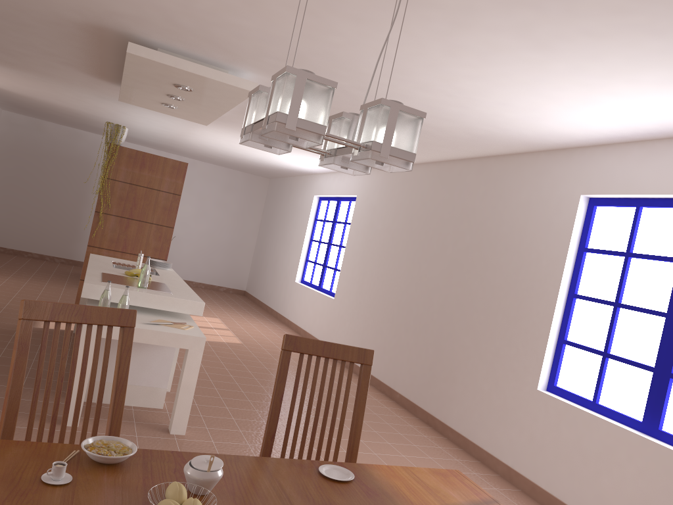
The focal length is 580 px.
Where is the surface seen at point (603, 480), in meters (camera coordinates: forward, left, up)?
(3.55, -1.62, -1.39)

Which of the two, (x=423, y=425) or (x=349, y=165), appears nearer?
(x=349, y=165)

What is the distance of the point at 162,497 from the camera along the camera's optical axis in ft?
4.44

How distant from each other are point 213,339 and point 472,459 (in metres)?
3.55

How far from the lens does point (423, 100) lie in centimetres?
396

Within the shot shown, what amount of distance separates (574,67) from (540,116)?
3.04 feet

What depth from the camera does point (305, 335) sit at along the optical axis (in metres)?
8.55

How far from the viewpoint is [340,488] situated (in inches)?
64.2

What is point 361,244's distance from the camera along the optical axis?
7427mm

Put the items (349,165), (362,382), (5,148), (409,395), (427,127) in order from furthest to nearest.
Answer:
(5,148) → (409,395) → (427,127) → (362,382) → (349,165)

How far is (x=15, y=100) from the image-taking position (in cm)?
865

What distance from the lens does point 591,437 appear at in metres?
3.69

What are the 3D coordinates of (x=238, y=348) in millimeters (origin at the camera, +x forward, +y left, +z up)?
(6806, 1147, -1117)

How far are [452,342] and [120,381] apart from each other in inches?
152

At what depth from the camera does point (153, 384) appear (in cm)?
412

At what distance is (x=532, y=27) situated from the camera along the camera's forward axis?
2.50m

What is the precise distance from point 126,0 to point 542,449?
153 inches

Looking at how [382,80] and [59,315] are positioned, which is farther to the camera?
[382,80]

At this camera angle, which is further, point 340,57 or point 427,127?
point 427,127

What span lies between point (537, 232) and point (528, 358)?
3.16 ft

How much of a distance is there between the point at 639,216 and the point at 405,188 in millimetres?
3098

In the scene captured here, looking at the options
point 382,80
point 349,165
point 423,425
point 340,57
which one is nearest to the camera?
point 349,165

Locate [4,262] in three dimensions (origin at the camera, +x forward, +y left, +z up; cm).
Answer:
(939, 535, -16)
